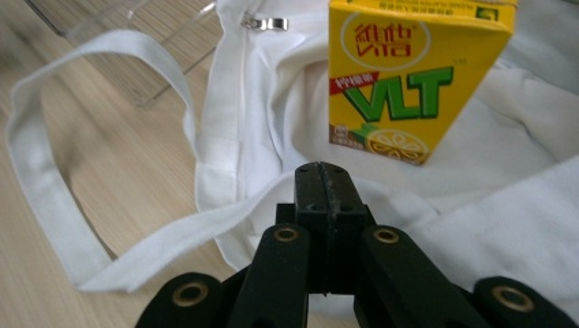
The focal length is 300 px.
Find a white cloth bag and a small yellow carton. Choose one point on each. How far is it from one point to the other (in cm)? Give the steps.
White cloth bag: at (484, 205), depth ≈ 9.7 cm
Small yellow carton: at (417, 48), depth ≈ 11.3 cm
Difference in the image plane ≈ 6.0 cm
Depth difference = 11.3 - 9.7 = 1.6 cm
Straight-line distance = sqrt(difference in the image plane^2 + depth difference^2) = sqrt(6.0^2 + 1.6^2) = 6.2 cm
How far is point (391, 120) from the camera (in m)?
0.158
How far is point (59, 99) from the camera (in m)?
0.262
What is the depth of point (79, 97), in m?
0.259
